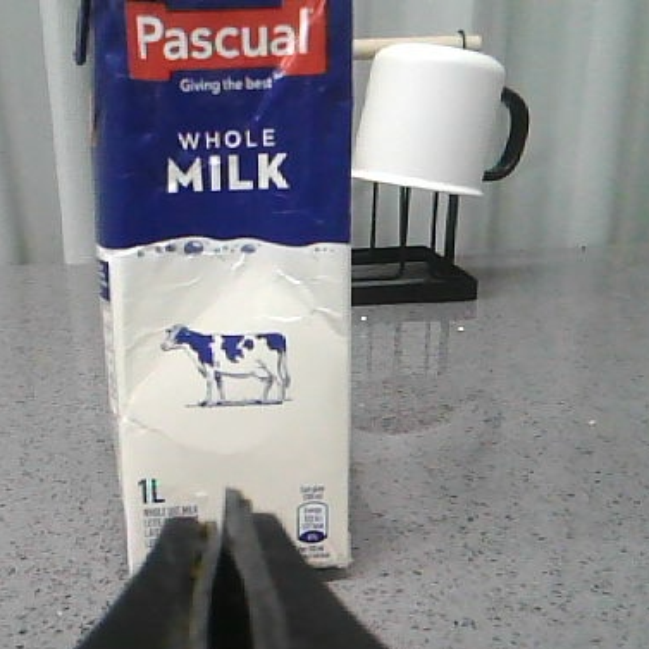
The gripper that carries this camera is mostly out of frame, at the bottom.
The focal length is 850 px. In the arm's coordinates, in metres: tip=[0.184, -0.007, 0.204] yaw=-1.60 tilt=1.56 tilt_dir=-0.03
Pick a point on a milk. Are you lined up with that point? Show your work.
Milk: at (222, 104)
Going straight down, the gripper lands: below the image
Gap right in the image ~ 0.003 m
Gap up in the image ~ 0.154 m
Image right, in the arm's axes = (cos(yaw), sin(yaw)) = (cos(-1.60), sin(-1.60)) = (-0.029, -1.000)
Image up, in the arm's axes = (-sin(yaw), cos(yaw)) = (1.000, -0.029)
Move = gap right * image right + gap up * image up = 0.003 * (-0.029, -1.000) + 0.154 * (1.000, -0.029) = (0.154, -0.007) m
New position = tip + move = (0.184, -0.007) + (0.154, -0.007) = (0.338, -0.014) m
Length of the move = sqrt(0.154**2 + (-0.007)**2) = 0.154 m
Lined up (within 0.02 m)? 0.154 >= 0.02, so no
